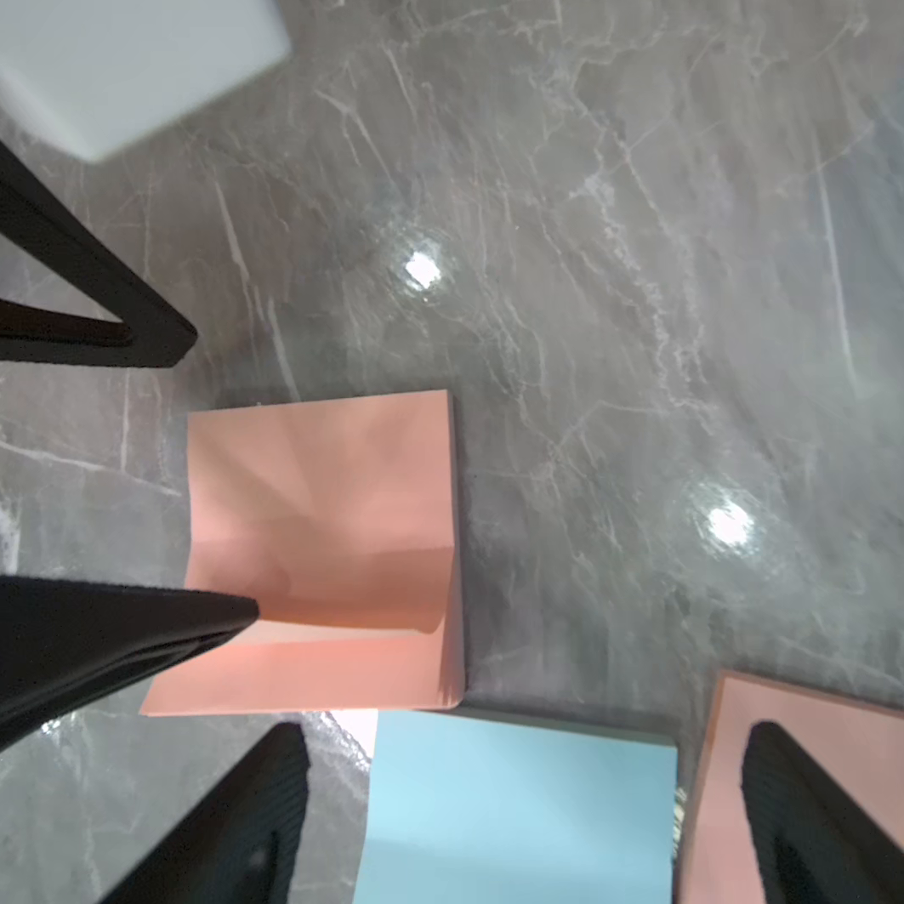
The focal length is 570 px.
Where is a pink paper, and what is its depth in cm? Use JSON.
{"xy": [325, 504], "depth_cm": 15.7}
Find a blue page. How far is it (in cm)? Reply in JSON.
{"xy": [518, 851], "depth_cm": 14.0}
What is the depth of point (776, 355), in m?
0.15
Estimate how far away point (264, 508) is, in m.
0.16
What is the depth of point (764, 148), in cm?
15.7
